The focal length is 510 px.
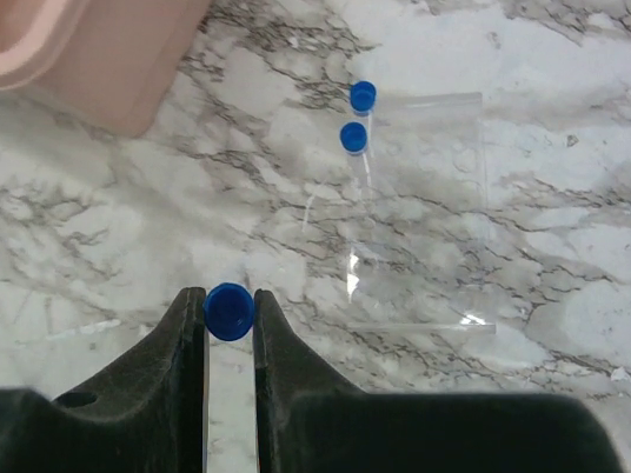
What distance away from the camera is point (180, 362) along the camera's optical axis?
89mm

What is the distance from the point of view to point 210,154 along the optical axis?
34.5 centimetres

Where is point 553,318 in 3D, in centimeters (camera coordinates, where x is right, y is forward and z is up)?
(13.1, 30.2, -4.6)

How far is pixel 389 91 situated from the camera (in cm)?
33.9

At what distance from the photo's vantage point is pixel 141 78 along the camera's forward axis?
30.8 centimetres

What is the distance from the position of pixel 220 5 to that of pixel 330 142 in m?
0.137

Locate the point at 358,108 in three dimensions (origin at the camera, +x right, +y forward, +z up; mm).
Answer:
(20, 254, 62)

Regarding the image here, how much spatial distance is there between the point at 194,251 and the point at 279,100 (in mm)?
117

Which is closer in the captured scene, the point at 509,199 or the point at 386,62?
the point at 509,199

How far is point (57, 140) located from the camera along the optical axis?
36.2 cm

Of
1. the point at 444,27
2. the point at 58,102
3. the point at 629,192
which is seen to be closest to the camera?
the point at 58,102

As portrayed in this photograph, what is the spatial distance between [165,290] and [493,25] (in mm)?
272

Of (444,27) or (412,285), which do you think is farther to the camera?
(444,27)

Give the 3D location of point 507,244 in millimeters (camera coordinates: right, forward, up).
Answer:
(110, 312, -4)

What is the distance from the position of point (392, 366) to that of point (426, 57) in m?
0.196

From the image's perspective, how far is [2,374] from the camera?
13.16 inches

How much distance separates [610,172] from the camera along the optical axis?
314 millimetres

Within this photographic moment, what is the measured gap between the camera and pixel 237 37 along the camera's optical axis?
35.9cm

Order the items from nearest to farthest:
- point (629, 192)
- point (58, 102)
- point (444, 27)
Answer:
point (58, 102) → point (629, 192) → point (444, 27)

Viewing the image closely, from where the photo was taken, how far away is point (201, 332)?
0.112 meters

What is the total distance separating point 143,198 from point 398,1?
0.218m

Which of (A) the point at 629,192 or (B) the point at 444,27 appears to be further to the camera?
(B) the point at 444,27

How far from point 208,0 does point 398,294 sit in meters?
0.241
